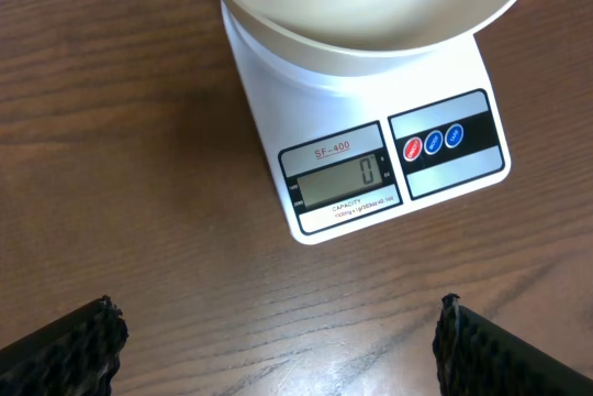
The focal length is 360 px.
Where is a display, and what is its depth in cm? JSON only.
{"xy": [349, 177], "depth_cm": 22.3}
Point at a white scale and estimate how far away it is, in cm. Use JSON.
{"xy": [383, 142], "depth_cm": 22.4}
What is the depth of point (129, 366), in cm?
22.6
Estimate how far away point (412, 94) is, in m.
0.22
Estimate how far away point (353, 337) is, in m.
0.23
